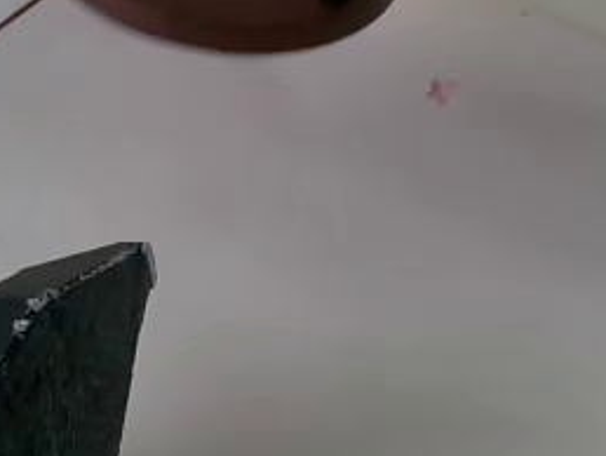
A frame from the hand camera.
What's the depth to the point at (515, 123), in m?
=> roughly 0.310 meters
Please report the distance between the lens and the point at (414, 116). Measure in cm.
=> roughly 30.7 centimeters
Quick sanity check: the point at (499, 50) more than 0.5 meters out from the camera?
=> no
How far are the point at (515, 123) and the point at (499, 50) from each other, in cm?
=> roughly 3.7 centimeters
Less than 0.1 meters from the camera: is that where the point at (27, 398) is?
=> yes
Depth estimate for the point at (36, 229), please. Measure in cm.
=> roughly 27.0 centimeters
